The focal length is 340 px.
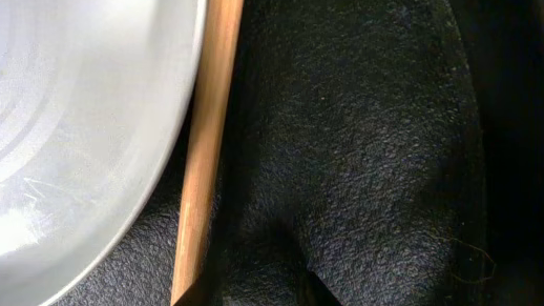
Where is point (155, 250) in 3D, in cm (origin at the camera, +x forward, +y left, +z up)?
(9.9, 3.5, -2.9)

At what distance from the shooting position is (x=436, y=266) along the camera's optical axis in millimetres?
95

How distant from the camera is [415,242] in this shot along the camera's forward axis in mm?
95

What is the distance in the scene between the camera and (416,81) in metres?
0.090

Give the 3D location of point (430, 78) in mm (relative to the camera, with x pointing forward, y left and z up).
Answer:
(90, -41, 19)

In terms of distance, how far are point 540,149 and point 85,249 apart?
11.9 centimetres

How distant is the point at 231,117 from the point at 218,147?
11mm

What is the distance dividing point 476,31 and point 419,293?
0.232 feet

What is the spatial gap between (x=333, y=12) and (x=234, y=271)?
7.6 cm

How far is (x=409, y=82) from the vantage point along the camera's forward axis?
3.56 inches

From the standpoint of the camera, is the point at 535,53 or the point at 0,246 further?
the point at 0,246

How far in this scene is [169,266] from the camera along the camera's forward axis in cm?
9.9

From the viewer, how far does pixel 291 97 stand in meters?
0.092

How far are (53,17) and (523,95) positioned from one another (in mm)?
121

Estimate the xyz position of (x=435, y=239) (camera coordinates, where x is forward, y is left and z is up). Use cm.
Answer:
(9.4, -4.5, -2.4)

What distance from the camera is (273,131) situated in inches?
3.69

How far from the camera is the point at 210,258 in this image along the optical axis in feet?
0.322

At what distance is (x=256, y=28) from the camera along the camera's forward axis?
3.57 inches
